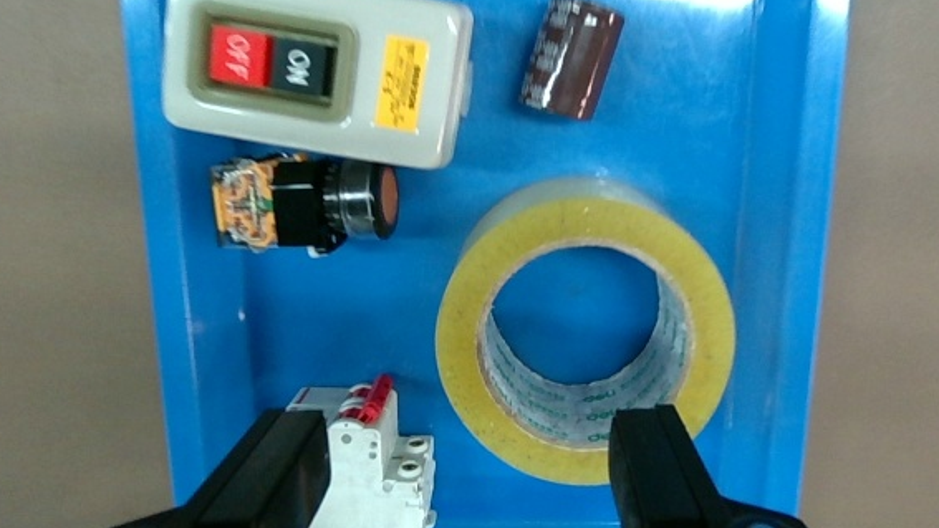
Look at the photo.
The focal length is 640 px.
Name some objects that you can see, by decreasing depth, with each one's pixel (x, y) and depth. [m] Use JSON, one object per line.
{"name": "yellow tape roll", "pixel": [540, 427], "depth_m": 0.249}
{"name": "black push button switch", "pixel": [305, 68], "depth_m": 0.209}

